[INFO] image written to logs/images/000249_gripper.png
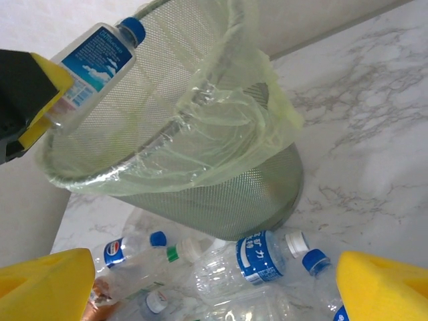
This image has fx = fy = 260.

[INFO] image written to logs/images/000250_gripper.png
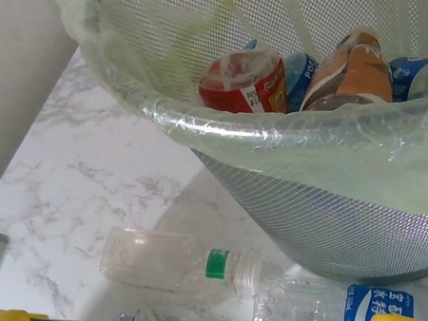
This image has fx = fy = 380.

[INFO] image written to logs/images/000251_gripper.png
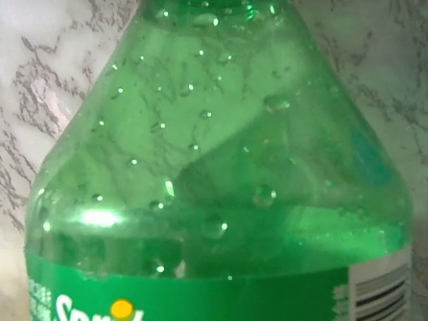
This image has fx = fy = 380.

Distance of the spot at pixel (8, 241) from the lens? Approximately 96 mm
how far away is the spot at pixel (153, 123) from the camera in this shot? Approximately 58 mm
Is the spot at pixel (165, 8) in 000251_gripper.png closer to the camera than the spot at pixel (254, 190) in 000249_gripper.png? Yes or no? Yes
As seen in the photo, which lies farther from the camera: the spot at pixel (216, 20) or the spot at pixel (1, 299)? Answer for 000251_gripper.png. The spot at pixel (1, 299)
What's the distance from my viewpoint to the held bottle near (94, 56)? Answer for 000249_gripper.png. Approximately 253 mm
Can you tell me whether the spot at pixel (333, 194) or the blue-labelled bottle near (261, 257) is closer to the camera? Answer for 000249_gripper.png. The blue-labelled bottle near (261, 257)
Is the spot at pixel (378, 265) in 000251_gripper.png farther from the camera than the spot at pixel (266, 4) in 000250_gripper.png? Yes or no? No
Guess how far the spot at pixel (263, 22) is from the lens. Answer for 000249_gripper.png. Approximately 558 mm
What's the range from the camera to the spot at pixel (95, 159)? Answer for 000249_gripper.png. Approximately 347 mm
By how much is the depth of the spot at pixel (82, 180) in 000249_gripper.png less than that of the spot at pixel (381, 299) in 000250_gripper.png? 67 mm
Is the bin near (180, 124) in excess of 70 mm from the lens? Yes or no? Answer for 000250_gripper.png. Yes
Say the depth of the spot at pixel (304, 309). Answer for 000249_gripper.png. Approximately 334 mm
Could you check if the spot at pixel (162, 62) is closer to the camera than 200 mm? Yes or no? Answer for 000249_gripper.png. No
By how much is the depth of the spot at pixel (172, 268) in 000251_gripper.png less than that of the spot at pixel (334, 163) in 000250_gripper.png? 70 mm
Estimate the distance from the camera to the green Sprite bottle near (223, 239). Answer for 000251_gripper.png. Approximately 48 mm
